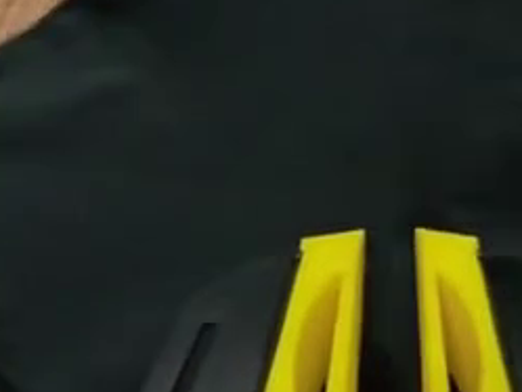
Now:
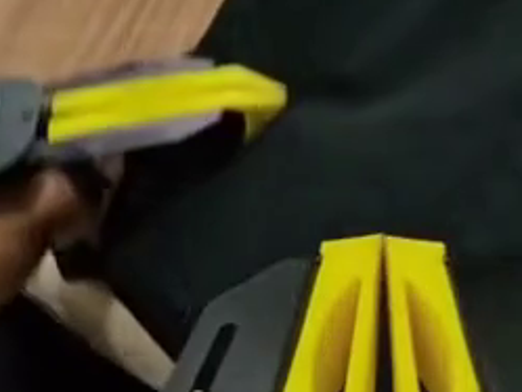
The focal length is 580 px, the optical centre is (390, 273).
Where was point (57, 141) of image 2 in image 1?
moved
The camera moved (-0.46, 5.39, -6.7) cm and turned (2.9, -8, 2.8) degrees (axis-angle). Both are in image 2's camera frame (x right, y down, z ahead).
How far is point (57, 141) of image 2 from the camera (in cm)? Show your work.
In image 1: it moved, so can't triangulate
Depth ≈ 27.5 cm
